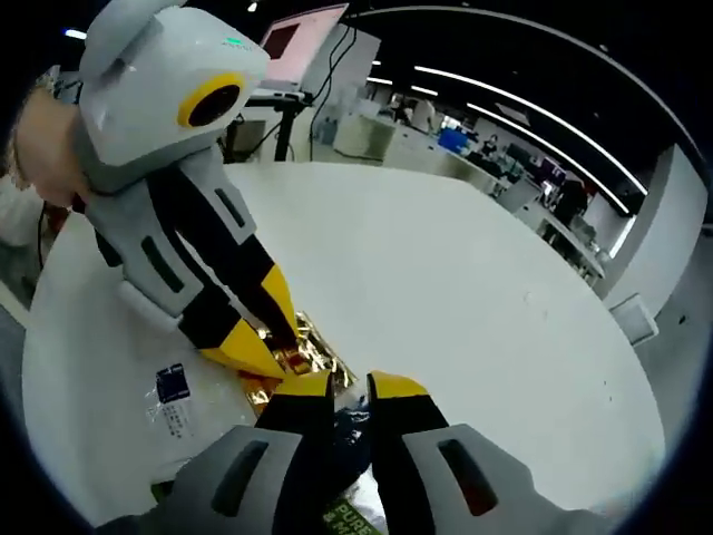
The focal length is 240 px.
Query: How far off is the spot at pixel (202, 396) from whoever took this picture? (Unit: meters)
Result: 0.100 m.
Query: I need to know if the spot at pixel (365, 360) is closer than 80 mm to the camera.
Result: No.
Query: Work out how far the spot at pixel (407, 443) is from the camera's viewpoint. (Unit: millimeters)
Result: 51 mm.
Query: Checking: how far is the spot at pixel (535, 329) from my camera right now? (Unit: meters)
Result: 0.233 m.
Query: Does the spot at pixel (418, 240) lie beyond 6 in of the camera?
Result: Yes.
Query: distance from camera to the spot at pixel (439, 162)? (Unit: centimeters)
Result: 214.0 cm.
